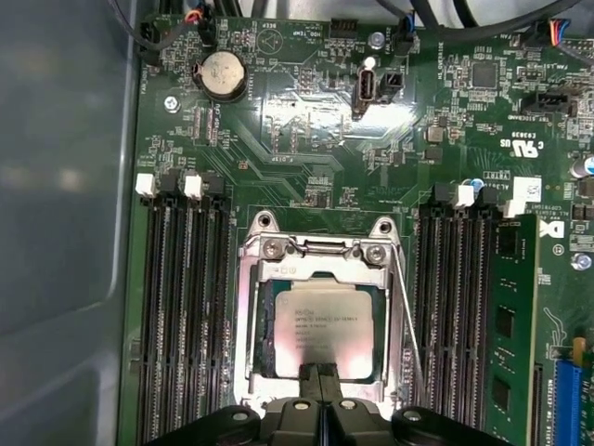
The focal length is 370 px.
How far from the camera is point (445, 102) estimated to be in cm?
17.4

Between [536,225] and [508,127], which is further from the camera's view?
[508,127]

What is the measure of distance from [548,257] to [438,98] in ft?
0.303

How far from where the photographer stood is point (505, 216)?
0.512 feet

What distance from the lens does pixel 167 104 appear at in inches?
6.80

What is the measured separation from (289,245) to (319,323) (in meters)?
0.037

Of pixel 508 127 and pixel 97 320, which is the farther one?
pixel 508 127

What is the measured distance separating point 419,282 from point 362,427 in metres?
0.089

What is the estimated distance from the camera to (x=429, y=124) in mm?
174

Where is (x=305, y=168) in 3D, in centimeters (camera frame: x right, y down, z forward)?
(0.5, -2.8, 17.4)

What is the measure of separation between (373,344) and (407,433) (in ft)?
0.222

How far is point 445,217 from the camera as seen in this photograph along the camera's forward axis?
0.167 meters

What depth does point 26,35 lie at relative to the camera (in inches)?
4.20

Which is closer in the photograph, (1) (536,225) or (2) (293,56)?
(1) (536,225)

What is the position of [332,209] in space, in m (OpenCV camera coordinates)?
(0.017, -0.009, 0.173)

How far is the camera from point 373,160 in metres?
0.174

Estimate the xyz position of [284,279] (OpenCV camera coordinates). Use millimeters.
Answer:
(-5, 23, 166)

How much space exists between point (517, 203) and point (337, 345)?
97 millimetres

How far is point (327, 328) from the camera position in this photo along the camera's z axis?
0.538ft

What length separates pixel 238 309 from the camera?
16.9cm

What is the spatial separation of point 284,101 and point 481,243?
0.370ft
